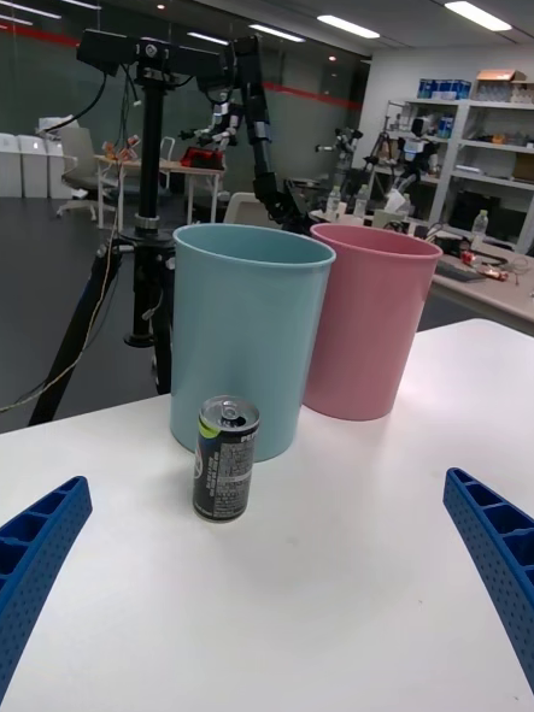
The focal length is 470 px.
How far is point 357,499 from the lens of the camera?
480 mm

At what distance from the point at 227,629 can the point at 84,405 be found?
198.6 centimetres

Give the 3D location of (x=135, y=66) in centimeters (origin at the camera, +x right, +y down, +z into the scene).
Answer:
(-21.4, -47.1, 76.3)

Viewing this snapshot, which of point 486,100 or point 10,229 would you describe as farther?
point 486,100

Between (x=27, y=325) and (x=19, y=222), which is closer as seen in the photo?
(x=27, y=325)

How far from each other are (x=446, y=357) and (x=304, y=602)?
0.60 m

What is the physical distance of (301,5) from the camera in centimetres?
630.2

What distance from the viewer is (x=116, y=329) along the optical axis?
9.583 feet

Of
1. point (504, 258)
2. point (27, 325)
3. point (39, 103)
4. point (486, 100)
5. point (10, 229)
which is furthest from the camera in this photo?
point (486, 100)

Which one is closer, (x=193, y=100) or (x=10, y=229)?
(x=10, y=229)

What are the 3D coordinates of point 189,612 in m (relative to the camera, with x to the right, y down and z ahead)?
(-0.056, 0.186, 0.342)

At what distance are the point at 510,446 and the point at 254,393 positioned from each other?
0.36 m

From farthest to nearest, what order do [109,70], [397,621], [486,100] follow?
[486,100]
[109,70]
[397,621]

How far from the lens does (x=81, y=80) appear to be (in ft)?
20.18

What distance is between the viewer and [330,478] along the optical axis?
504 mm

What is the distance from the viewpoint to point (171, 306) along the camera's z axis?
0.94m

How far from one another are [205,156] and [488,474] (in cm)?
493.6

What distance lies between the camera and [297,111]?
744.8 centimetres

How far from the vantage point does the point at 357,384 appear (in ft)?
1.94

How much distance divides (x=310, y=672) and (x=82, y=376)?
2.28 metres

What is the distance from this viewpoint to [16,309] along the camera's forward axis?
2.92 m

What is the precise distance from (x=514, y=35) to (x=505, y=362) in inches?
289.42

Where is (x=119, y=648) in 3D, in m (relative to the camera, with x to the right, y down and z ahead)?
(-0.097, 0.194, 0.313)
